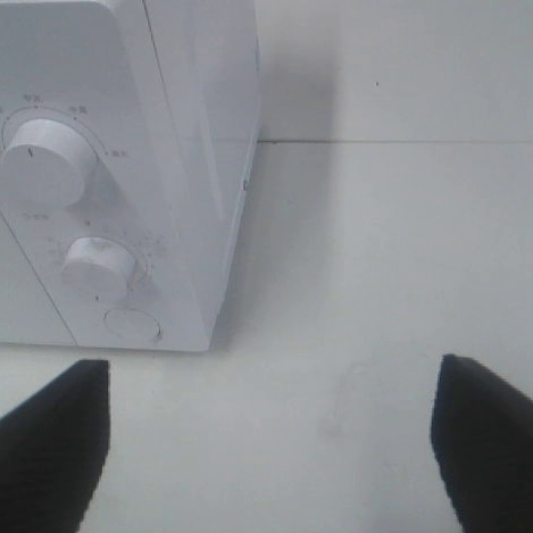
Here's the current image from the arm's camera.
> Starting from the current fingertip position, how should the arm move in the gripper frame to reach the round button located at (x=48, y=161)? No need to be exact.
left by 9cm; up by 2cm; forward by 15cm
